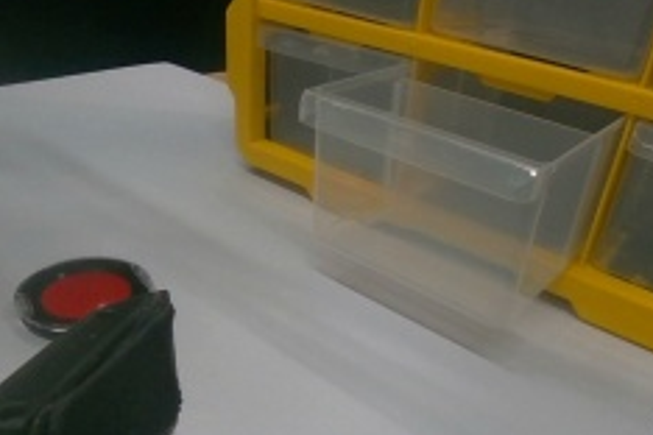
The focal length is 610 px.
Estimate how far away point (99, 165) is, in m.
0.43
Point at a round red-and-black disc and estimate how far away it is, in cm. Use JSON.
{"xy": [85, 285], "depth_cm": 29.6}
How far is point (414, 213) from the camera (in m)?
0.27
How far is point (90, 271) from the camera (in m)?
0.31
